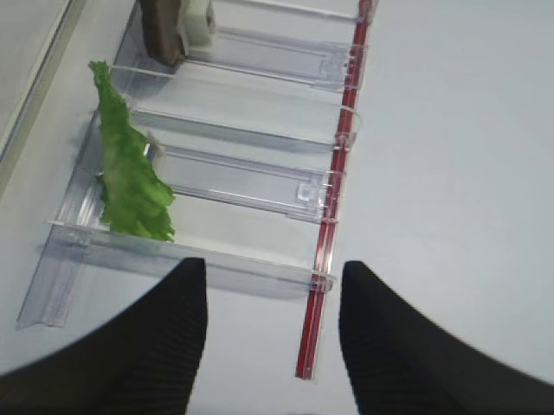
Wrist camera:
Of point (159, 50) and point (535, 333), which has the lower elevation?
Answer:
point (535, 333)
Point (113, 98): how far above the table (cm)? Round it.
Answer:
10 centimeters
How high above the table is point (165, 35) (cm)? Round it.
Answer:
6 centimeters
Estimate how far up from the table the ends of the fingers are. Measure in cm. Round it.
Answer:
17 centimeters
